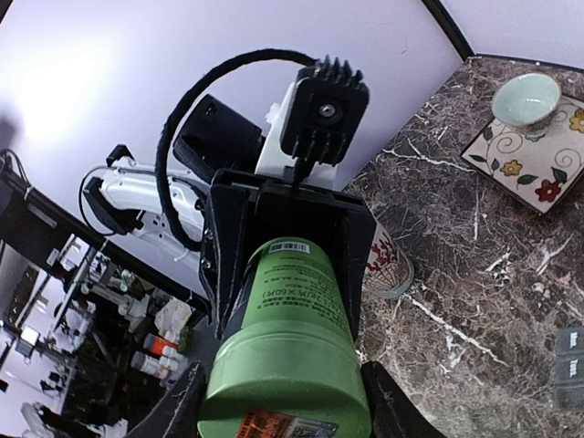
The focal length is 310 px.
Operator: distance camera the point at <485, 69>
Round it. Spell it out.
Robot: fifty-four centimetres
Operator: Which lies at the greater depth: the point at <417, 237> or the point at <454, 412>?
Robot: the point at <417, 237>
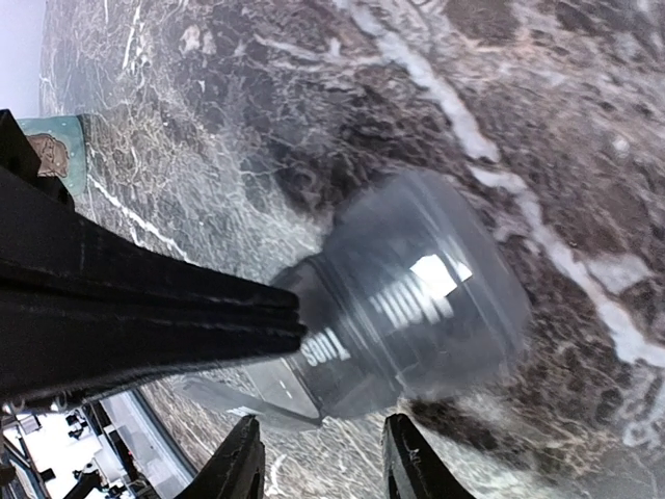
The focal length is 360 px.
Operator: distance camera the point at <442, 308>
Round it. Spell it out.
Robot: seven centimetres
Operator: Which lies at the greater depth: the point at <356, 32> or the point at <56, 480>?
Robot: the point at <56, 480>
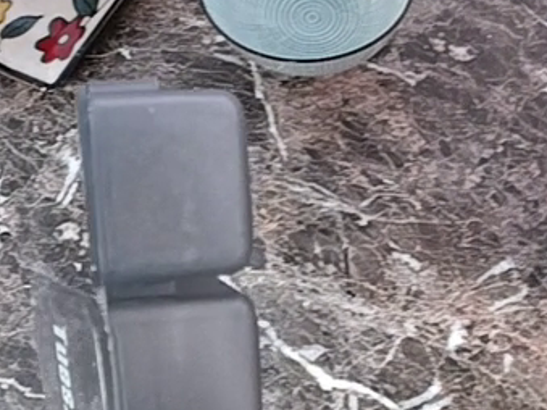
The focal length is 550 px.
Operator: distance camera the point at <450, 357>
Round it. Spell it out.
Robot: twenty-six centimetres
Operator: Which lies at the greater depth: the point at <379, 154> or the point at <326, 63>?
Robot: the point at <379, 154>
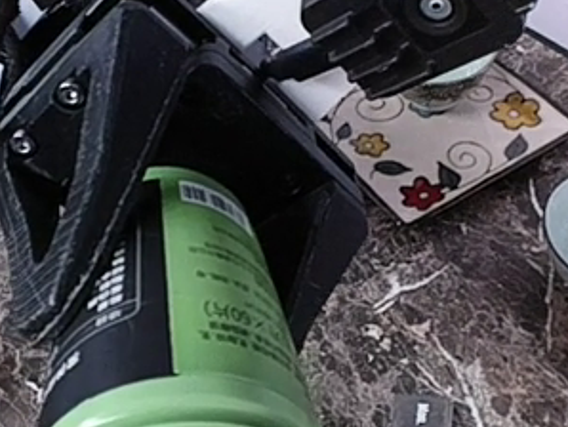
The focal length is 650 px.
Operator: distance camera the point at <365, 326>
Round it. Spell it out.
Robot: forty-eight centimetres
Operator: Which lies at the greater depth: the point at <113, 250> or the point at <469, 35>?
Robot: the point at <469, 35>
